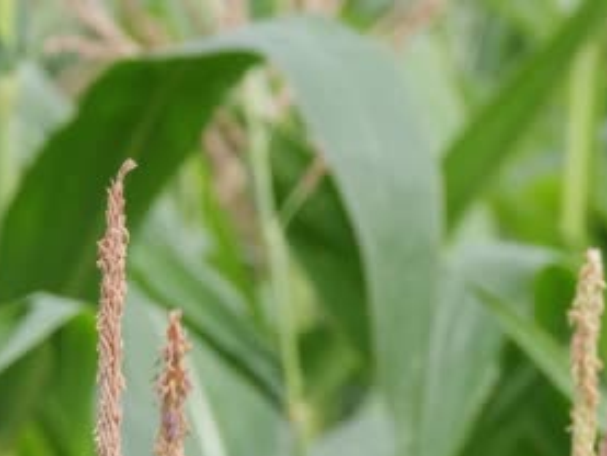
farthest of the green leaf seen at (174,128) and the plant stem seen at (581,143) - The plant stem
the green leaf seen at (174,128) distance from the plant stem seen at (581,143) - 73 centimeters
